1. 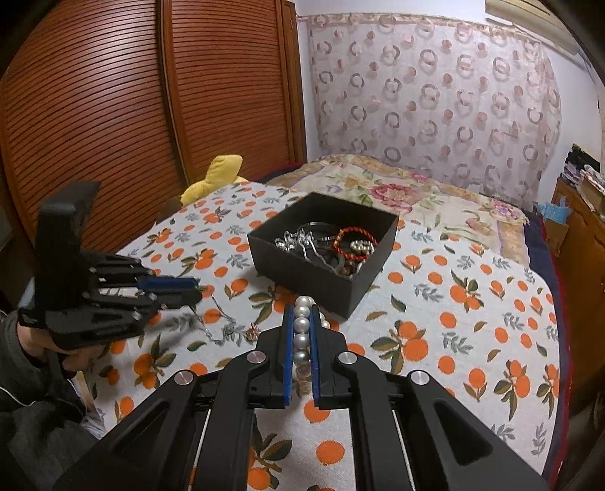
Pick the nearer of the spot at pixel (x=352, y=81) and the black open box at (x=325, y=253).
The black open box at (x=325, y=253)
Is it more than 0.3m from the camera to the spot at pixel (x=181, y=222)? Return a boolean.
True
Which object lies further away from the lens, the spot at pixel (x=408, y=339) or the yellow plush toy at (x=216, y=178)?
The yellow plush toy at (x=216, y=178)
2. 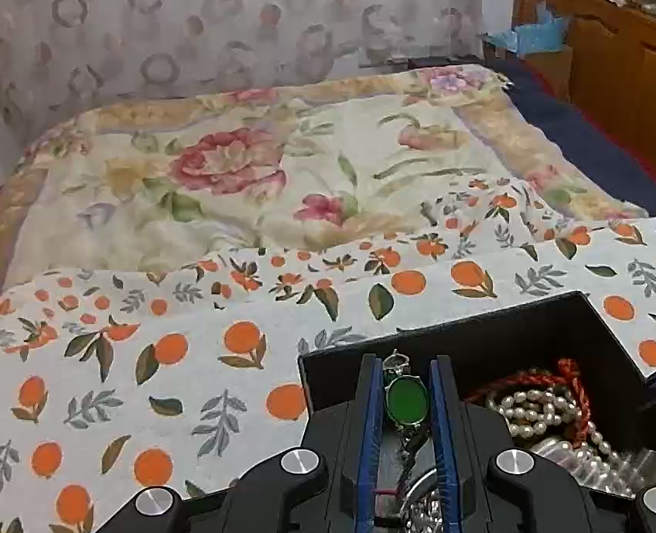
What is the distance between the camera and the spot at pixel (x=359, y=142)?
1.023m
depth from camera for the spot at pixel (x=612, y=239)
0.301m
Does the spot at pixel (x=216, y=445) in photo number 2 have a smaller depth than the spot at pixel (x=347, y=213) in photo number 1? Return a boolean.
True
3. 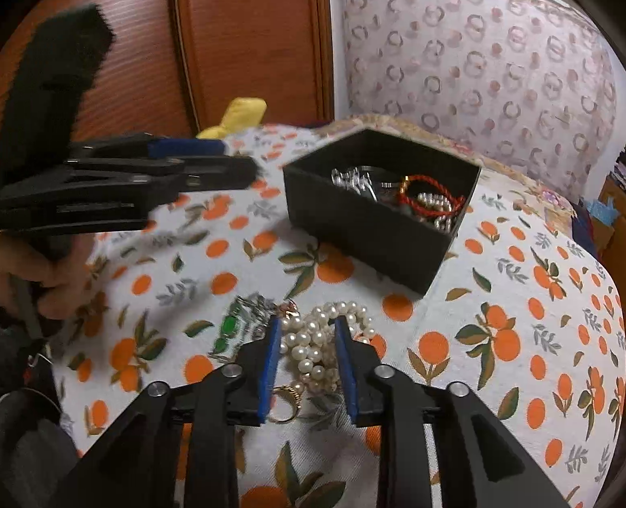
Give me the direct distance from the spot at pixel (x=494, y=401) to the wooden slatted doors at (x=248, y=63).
1.122m
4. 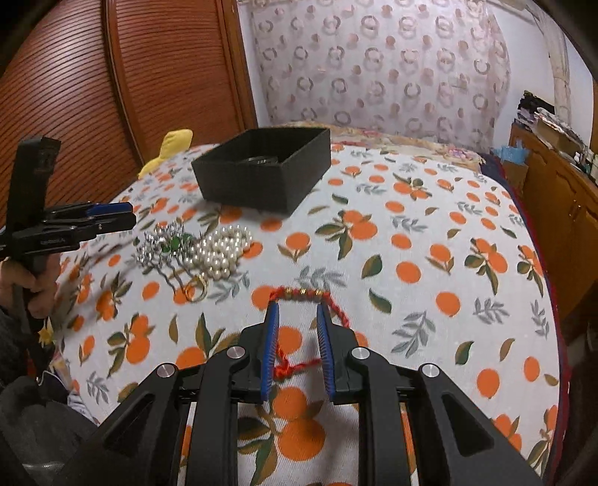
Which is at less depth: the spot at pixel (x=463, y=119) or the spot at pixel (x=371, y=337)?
The spot at pixel (x=371, y=337)
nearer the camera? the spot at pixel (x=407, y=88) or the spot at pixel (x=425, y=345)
The spot at pixel (x=425, y=345)
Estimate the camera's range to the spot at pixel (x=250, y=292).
0.171m
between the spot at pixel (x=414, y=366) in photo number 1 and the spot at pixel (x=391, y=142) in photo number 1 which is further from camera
The spot at pixel (x=391, y=142) in photo number 1
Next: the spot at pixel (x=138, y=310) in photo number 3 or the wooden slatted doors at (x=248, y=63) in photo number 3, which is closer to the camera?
The spot at pixel (x=138, y=310) in photo number 3
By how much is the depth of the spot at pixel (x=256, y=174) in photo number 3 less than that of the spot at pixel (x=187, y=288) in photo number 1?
0.065m
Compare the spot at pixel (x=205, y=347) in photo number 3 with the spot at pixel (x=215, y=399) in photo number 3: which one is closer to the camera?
The spot at pixel (x=215, y=399) in photo number 3
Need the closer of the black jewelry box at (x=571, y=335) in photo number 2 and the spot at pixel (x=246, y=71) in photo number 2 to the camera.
The black jewelry box at (x=571, y=335) in photo number 2
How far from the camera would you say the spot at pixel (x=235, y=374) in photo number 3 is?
0.074m
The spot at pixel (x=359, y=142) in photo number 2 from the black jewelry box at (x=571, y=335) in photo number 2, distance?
0.881m
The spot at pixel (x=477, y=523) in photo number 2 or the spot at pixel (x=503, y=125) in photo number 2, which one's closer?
The spot at pixel (x=477, y=523) in photo number 2
